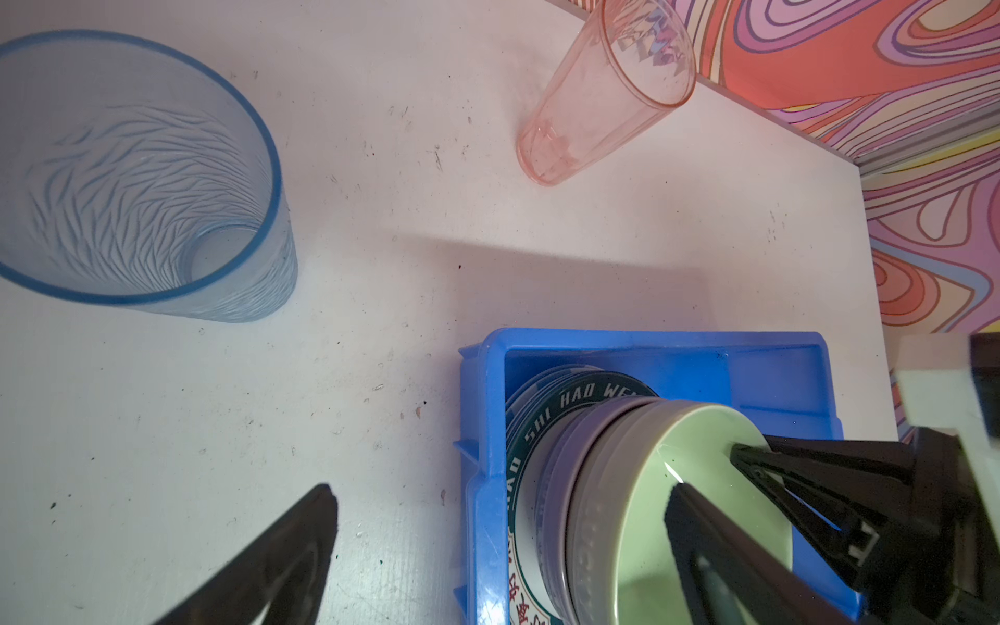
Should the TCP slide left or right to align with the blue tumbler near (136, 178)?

left

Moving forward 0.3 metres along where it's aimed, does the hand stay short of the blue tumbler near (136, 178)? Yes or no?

no

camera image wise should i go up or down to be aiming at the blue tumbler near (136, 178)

up

